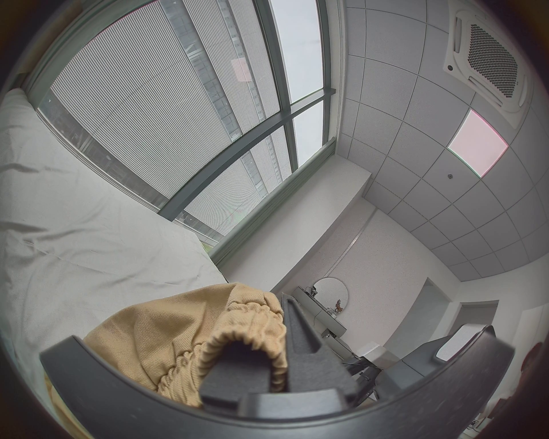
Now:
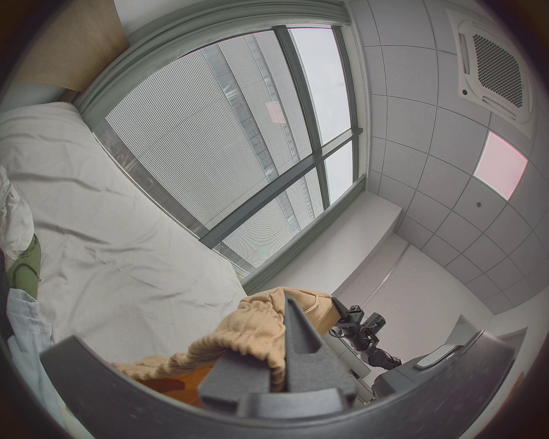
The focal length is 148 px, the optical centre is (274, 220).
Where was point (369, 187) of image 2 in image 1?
[338, 150]
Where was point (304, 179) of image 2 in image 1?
[270, 139]
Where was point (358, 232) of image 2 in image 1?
[327, 196]
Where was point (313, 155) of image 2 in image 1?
[281, 112]
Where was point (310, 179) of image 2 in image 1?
[277, 139]
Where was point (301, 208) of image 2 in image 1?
[268, 170]
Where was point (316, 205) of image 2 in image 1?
[284, 167]
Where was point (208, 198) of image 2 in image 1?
[162, 164]
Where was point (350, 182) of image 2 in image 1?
[319, 145]
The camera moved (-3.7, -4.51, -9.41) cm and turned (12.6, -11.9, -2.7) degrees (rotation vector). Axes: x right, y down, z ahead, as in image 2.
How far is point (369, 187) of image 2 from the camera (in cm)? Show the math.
In image 1: (338, 150)
Lens distortion: too large to triangulate
Estimated depth ≈ 245.6 cm
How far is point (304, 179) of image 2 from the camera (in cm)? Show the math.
In image 1: (270, 139)
Lens distortion: too large to triangulate
Estimated depth ≈ 180.1 cm
